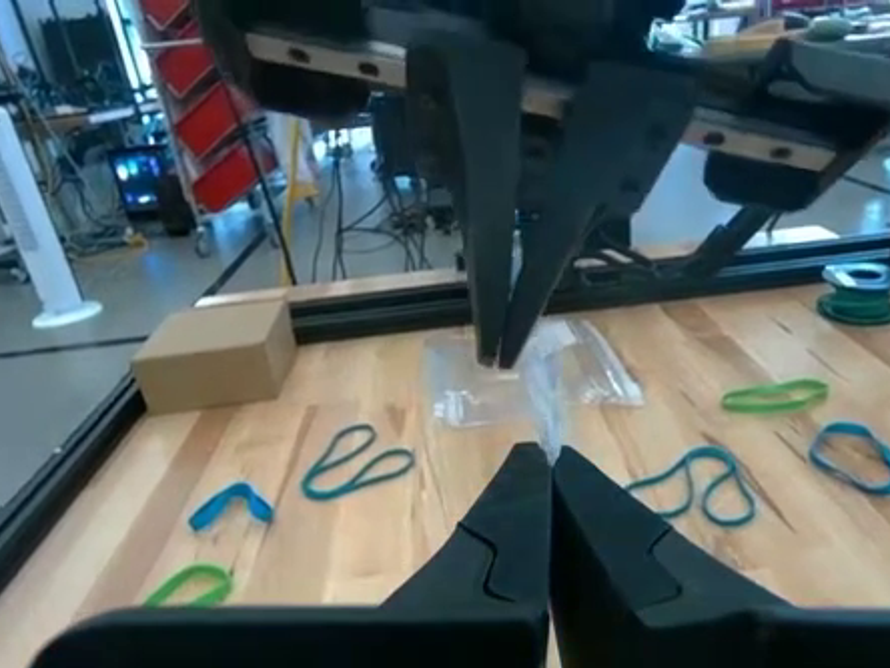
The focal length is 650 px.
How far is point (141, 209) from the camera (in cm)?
372.2
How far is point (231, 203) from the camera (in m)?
3.56
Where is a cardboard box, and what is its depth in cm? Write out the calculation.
Pixel: (213, 360)
Edge pixels: (132, 367), (295, 345)
Apparent size = √((295 - 132)² + (367 - 345)²) = 164 px
Real size ≈ 13.0 cm
Depth = focal length × real size / apparent size = 650 × 13.0 / 164 = 51.5 cm
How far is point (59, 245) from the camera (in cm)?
288.6
